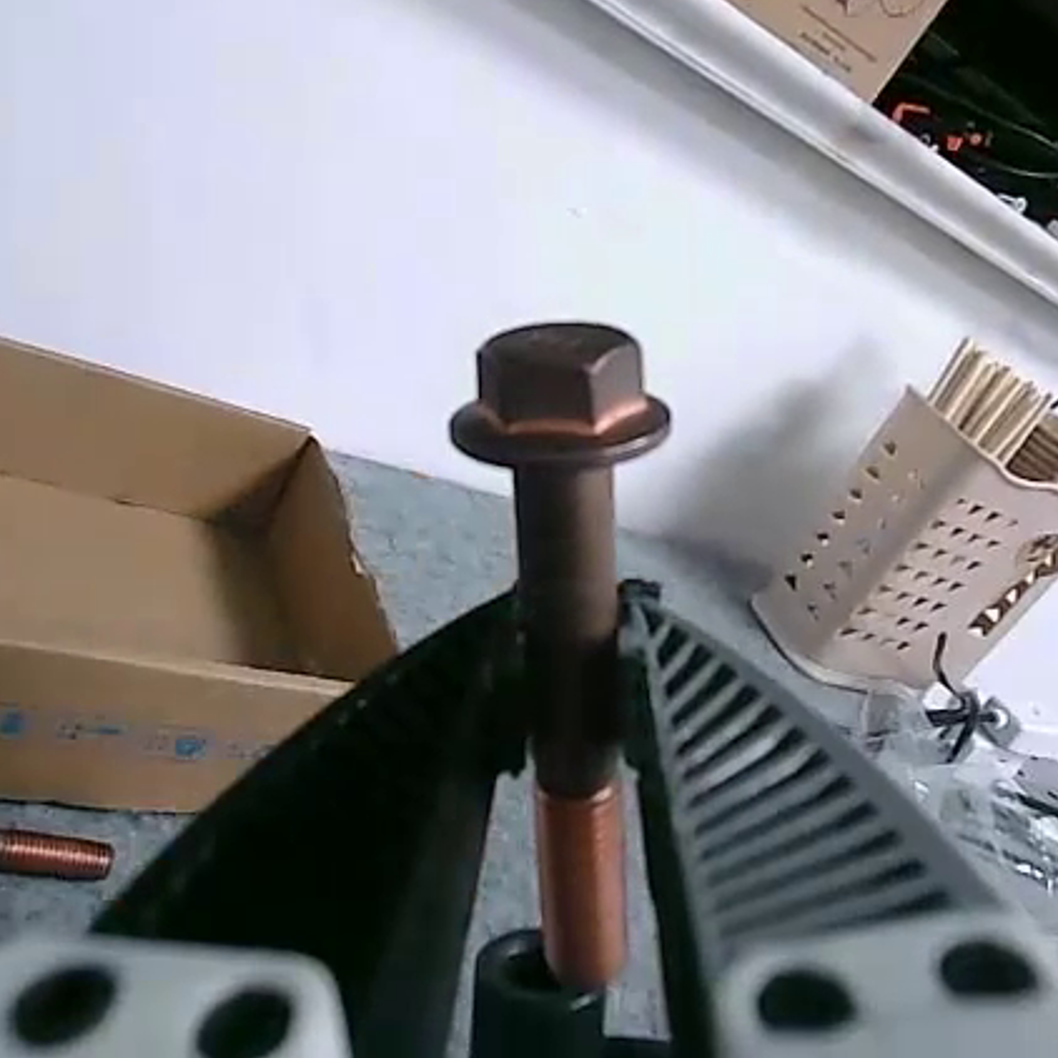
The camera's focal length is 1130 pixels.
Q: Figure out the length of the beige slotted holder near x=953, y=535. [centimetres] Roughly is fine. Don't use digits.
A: Twenty-three centimetres.
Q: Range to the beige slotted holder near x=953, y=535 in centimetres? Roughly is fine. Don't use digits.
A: Sixty-six centimetres.
